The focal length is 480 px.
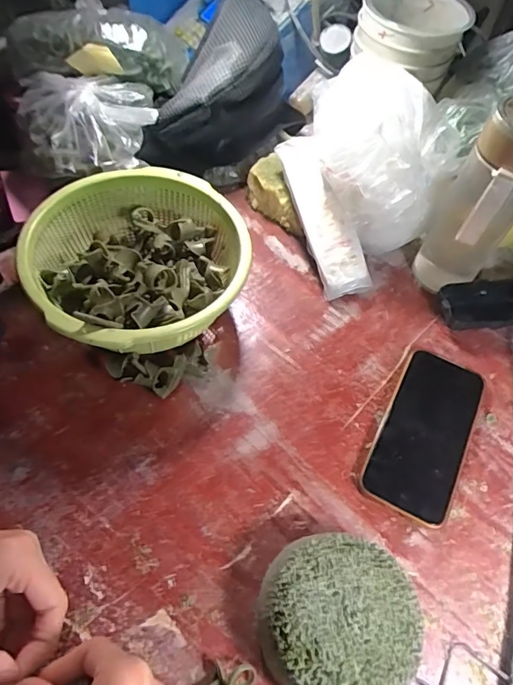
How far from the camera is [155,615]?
341 millimetres

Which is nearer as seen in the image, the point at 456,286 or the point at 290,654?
the point at 290,654

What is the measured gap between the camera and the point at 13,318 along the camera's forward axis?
1.505ft

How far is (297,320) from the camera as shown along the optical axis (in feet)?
1.610

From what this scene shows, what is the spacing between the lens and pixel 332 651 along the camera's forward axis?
0.300 m

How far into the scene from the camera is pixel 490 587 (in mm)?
370

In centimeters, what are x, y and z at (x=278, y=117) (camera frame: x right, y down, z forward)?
(2.6, -26.9, 57.3)

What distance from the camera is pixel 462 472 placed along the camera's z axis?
416 mm

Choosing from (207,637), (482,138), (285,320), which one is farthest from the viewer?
(285,320)

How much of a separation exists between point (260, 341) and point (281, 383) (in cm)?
5.1

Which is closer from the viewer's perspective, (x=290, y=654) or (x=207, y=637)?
(x=290, y=654)

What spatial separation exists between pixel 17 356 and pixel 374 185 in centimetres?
36.9

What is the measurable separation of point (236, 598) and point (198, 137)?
460 mm

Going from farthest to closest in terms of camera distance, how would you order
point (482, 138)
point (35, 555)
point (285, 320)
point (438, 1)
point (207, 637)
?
1. point (438, 1)
2. point (285, 320)
3. point (482, 138)
4. point (207, 637)
5. point (35, 555)

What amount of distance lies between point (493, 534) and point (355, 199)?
1.110 feet

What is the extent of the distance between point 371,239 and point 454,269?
0.095 meters

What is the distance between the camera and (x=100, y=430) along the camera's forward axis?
415 mm

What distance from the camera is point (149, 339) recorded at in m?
0.373

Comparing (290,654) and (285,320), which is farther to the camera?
(285,320)

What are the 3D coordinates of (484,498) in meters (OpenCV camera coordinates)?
(0.194, 0.133, 0.407)

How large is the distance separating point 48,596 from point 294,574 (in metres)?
0.155

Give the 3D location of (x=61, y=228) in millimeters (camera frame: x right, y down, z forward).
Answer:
(-188, -110, 463)

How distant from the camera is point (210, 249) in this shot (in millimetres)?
478
